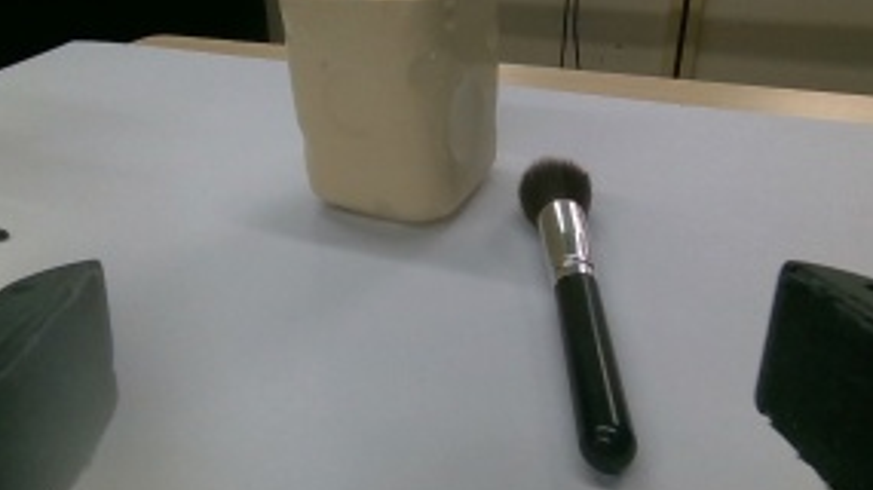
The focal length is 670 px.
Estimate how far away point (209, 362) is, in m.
0.256
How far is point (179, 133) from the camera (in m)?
0.454
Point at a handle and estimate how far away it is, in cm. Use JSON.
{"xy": [604, 436], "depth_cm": 19.1}
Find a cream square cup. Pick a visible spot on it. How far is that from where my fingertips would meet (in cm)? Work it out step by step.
Where the fingertips would meet: at (424, 287), depth ≈ 11.2 cm
Cream square cup: at (390, 16), depth ≈ 26.2 cm
Ahead = object depth - fingertip depth = 26.2 - 11.2 = 15.0 cm
Right of the fingertips ≈ -0.1 cm
Down from the fingertips ≈ -9.6 cm
Straight-line distance = sqrt(ahead^2 + right^2 + down^2) = sqrt(15.0^2 + (-0.1)^2 + (-9.6)^2) = 17.8 cm
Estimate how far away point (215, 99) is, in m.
0.501
